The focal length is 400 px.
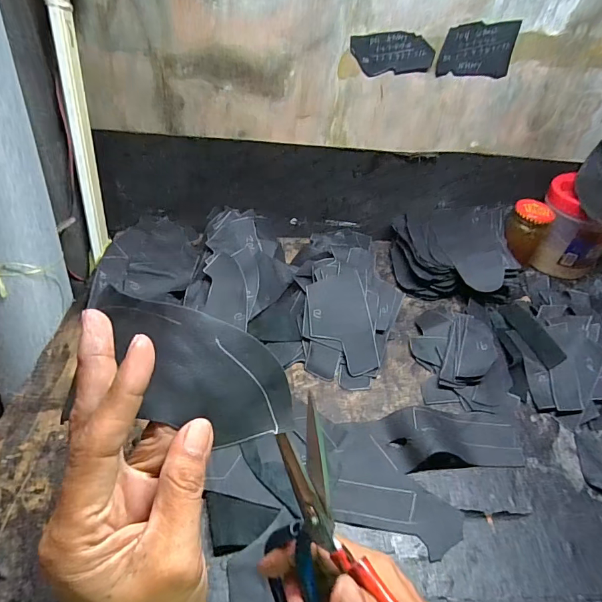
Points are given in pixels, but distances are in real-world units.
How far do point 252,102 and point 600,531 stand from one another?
708 millimetres

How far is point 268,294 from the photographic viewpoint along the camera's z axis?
0.566m

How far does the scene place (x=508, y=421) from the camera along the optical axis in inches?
18.69

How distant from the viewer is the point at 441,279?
606 millimetres

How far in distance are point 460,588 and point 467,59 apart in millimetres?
657

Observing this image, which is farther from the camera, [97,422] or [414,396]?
[414,396]

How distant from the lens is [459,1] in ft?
1.766

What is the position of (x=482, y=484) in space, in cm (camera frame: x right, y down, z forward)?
(19.1, 19.4, 41.9)

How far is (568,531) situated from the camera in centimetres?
38.8

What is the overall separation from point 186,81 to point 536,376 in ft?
2.166

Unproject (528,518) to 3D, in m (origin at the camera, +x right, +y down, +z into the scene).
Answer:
(0.227, 0.218, 0.396)

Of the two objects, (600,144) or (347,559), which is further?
(600,144)

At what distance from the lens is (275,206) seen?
753 millimetres

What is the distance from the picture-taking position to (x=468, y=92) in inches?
24.30

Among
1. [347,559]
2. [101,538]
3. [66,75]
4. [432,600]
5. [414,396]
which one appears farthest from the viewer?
[66,75]

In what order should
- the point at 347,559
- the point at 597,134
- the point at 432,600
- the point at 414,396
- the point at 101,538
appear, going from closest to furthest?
the point at 101,538 → the point at 347,559 → the point at 432,600 → the point at 414,396 → the point at 597,134

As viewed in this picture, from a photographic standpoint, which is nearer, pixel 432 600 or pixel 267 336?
pixel 432 600

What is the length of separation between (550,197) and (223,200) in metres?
0.555

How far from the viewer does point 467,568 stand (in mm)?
361

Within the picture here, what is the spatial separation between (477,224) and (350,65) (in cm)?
31.8

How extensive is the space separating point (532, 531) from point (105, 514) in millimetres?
406

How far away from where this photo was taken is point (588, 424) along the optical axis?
47.5cm

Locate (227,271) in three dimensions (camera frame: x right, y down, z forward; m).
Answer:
(-0.101, -0.040, 0.549)
